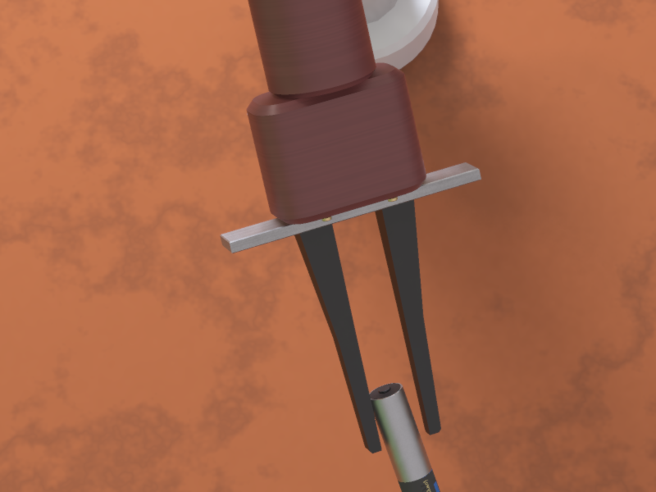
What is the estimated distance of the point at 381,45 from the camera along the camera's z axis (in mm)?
1611

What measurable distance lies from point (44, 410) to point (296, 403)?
0.154 m

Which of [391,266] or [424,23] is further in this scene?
[424,23]

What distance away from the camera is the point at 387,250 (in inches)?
48.84

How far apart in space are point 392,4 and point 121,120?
0.189 metres

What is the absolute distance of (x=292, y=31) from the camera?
1.181 meters

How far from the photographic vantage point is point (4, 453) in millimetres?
1541

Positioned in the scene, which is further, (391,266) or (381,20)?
(381,20)

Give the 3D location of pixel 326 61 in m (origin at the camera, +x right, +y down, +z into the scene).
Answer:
(-0.001, -0.086, 1.184)

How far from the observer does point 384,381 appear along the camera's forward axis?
5.107 ft

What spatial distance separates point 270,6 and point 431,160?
0.448m

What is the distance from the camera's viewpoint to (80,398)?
1555 millimetres

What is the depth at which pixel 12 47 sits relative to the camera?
1.653m

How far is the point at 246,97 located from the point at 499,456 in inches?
11.42

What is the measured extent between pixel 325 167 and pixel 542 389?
39.6 centimetres

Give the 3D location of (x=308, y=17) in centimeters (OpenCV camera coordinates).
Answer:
(-0.9, -10.6, 117.8)

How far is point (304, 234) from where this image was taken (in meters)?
1.219

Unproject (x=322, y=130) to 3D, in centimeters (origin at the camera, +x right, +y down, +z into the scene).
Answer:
(-0.3, -5.4, 119.7)

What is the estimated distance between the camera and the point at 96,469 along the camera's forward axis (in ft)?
5.040

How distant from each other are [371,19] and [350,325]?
0.418m
